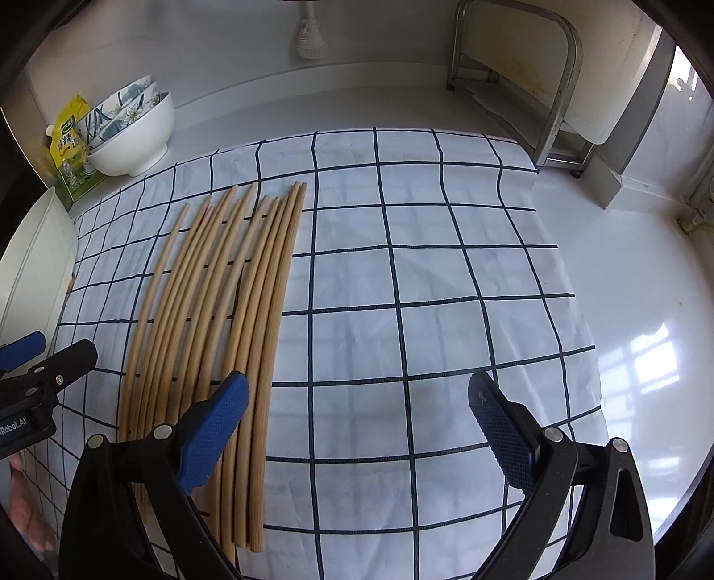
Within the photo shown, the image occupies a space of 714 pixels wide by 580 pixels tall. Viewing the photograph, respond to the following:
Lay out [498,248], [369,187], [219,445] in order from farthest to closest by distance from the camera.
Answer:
[369,187] > [498,248] > [219,445]

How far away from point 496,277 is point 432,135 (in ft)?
0.397

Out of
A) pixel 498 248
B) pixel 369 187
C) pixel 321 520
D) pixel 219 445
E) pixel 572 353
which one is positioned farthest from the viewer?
pixel 369 187

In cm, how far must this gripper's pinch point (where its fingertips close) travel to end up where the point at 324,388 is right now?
1.9

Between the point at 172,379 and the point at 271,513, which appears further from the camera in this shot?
the point at 172,379

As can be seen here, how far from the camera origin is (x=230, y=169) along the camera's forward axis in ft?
0.632

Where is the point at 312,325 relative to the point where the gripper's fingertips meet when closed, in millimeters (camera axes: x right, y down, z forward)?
(-26, -25, 16)

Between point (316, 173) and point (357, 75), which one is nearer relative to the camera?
point (316, 173)

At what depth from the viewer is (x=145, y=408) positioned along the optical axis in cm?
12.0

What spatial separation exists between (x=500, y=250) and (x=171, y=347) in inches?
8.51

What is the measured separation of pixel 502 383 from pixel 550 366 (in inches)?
1.36

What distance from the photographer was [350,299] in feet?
0.493

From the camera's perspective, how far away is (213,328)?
0.141 metres

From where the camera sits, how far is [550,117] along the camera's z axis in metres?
0.153

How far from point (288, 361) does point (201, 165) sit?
192 millimetres

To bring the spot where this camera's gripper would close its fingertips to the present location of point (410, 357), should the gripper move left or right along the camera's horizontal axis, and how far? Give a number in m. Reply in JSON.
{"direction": "right", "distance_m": 0.025}

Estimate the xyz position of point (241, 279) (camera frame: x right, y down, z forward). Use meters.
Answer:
(-0.072, -0.015, 0.157)

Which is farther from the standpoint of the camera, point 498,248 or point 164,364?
point 498,248

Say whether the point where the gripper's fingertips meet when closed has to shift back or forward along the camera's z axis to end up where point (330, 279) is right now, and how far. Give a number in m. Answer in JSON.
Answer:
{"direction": "forward", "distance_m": 0.028}

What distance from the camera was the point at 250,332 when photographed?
0.140 m

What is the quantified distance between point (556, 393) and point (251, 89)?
45.5 centimetres

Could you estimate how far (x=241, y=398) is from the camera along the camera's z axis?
10.1 centimetres

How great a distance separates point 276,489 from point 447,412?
0.304ft

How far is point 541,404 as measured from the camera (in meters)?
0.117

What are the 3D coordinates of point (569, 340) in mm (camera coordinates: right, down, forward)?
(129, 22, 130)

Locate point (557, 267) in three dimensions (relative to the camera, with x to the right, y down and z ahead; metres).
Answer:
(0.138, -0.025, 0.153)

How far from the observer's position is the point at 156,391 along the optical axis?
12.5 centimetres
